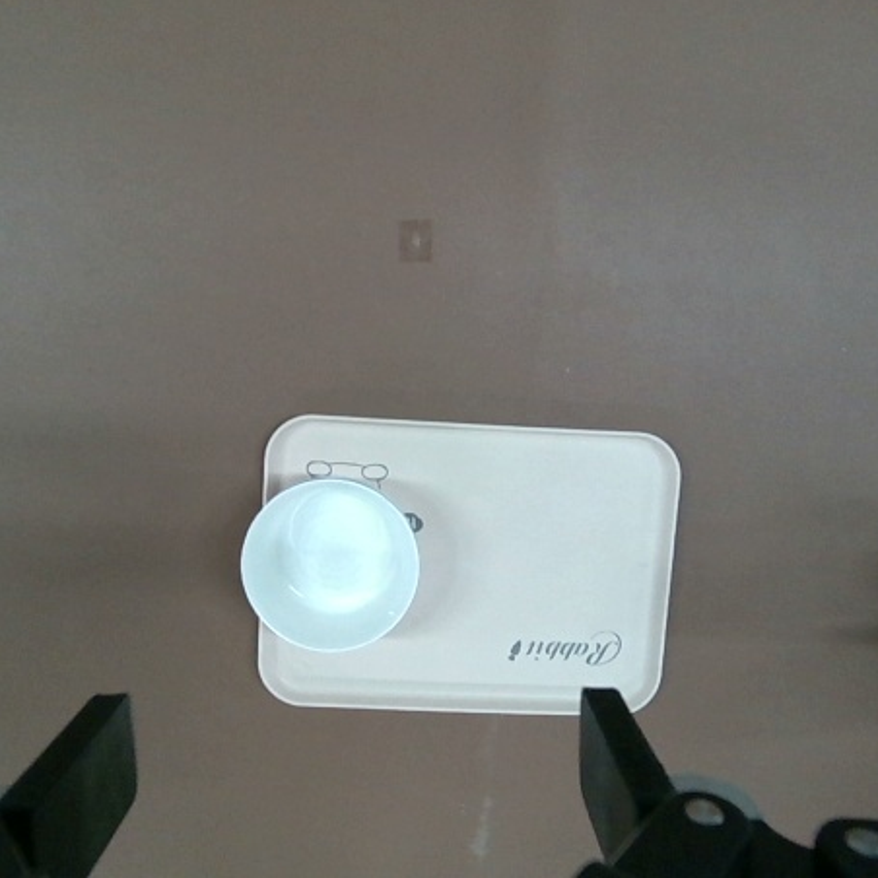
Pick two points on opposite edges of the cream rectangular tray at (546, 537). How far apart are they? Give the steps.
Real span ≈ 21.8 cm
Edges: (463, 709), (473, 426)
Apparent span = sqrt((473 - 463)^2 + (709 - 426)^2) = 283 px
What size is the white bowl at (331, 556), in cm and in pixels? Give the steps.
Real span ≈ 12.0 cm
Edges: (241, 566), (418, 566)
Apparent span = 418 - 241 = 177 px
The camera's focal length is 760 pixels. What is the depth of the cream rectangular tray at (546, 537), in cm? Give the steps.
Distance = focal length * real span / apparent span = 760 * 21.8 / 283 = 58.5 cm
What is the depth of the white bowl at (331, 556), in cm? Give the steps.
Distance = focal length * real span / apparent span = 760 * 12.0 / 177 = 51.5 cm
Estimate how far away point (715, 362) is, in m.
0.557
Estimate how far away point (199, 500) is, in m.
0.554
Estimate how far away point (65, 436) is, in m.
0.546
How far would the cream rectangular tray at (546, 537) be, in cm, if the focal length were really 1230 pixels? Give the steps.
Distance = focal length * real span / apparent span = 1230 * 21.8 / 283 = 94.7 cm
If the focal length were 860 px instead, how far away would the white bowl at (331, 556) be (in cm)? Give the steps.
Distance = focal length * real span / apparent span = 860 * 12.0 / 177 = 58.3 cm
